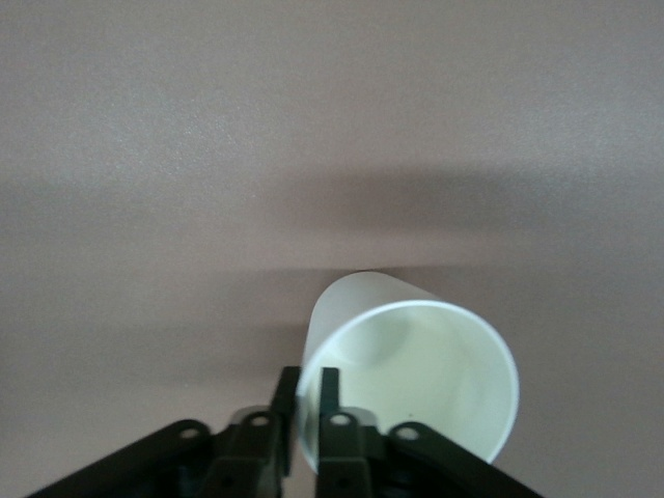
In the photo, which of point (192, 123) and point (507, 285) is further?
point (507, 285)

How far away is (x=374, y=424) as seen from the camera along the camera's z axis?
0.413 feet

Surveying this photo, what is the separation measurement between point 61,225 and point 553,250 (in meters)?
0.256

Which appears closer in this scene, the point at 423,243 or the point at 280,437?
the point at 280,437

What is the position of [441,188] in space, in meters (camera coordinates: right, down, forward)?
(0.054, -0.033, 0.204)

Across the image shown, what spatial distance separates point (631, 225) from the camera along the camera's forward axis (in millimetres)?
211

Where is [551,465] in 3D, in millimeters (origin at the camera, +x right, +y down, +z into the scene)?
(130, 127, 239)

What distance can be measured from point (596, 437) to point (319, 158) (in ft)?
0.750

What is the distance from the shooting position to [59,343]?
216 mm

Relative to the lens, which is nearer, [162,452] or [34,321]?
[162,452]

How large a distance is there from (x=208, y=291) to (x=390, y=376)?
0.106 meters

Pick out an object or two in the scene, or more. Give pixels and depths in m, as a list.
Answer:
- cup (415,375): 0.200 m

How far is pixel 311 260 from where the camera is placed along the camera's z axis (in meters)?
0.210

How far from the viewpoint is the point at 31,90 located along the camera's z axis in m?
0.190

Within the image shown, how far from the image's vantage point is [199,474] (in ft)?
0.351

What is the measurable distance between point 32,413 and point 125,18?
215mm

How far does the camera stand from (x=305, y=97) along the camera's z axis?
7.63 inches

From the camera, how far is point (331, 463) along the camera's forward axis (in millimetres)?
92
